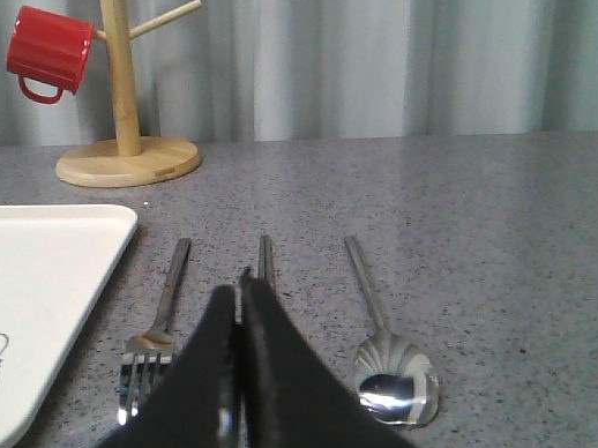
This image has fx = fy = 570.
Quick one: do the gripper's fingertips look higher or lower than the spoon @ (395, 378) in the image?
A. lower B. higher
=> B
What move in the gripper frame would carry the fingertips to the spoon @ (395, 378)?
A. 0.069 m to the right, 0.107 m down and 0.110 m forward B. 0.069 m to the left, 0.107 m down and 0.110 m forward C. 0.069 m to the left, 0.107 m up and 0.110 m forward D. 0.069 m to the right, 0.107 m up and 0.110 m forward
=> A
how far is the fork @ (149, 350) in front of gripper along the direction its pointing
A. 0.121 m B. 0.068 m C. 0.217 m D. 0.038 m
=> A
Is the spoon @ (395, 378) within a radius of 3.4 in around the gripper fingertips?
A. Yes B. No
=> B
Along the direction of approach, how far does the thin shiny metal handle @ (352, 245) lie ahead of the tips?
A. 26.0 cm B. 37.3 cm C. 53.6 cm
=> A
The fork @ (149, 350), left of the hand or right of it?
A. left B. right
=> A
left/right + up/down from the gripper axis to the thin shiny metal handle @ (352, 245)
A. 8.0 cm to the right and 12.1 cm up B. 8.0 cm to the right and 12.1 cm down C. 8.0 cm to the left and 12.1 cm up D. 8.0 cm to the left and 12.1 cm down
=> B
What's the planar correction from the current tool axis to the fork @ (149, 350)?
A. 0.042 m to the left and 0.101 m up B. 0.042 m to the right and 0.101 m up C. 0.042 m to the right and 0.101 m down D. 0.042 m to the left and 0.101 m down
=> D
